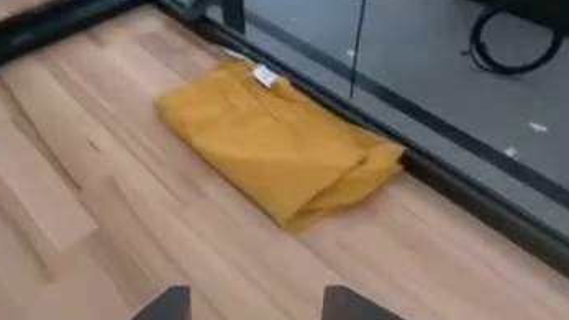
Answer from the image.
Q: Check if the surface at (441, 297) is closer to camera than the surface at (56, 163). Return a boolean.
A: true
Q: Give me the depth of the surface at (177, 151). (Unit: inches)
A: around 20.5 inches
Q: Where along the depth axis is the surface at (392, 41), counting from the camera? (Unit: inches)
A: around 89.3 inches
